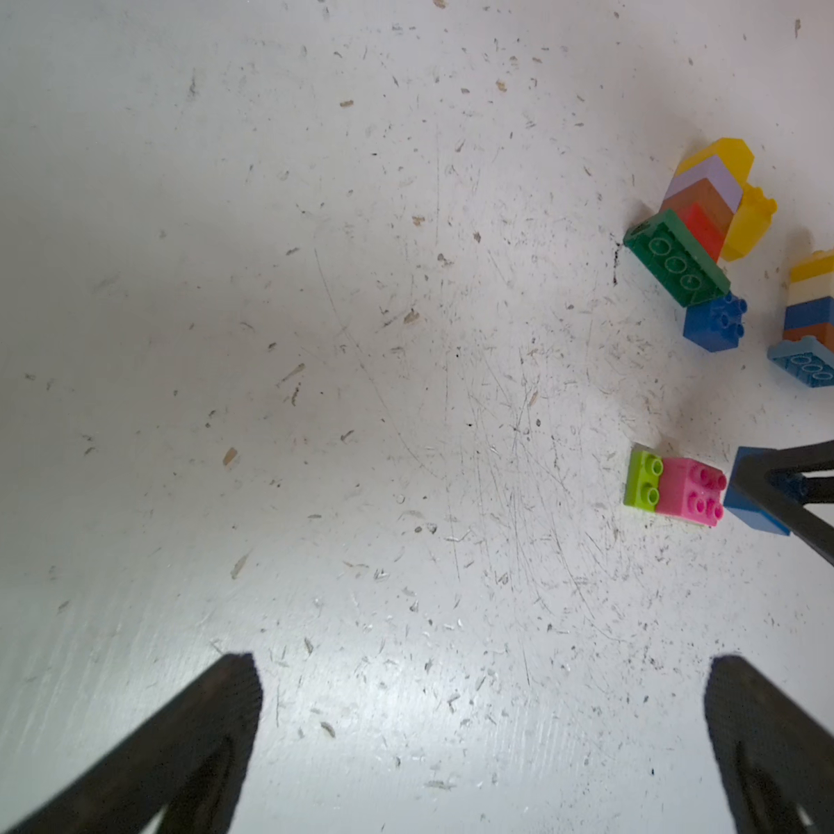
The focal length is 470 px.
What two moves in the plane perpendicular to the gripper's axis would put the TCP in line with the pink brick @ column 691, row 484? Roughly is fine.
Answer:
Right: 12 centimeters; down: 7 centimeters.
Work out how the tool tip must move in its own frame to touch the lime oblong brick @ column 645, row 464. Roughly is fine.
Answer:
Right: 10 centimeters; down: 6 centimeters; forward: 17 centimeters.
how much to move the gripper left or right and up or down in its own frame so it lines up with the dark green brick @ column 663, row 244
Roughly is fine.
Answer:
Right: 11 centimeters; up: 5 centimeters.
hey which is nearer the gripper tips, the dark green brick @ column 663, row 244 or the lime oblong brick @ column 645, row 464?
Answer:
The lime oblong brick.
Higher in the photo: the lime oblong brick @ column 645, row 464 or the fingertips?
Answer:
The lime oblong brick @ column 645, row 464.
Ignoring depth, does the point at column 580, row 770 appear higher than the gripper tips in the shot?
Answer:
No.
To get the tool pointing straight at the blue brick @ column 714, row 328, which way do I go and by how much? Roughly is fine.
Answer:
Right: 15 centimeters; up: 0 centimeters.
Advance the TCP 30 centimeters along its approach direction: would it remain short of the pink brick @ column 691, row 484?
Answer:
No.
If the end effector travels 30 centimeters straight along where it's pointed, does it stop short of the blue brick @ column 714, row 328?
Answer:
No.
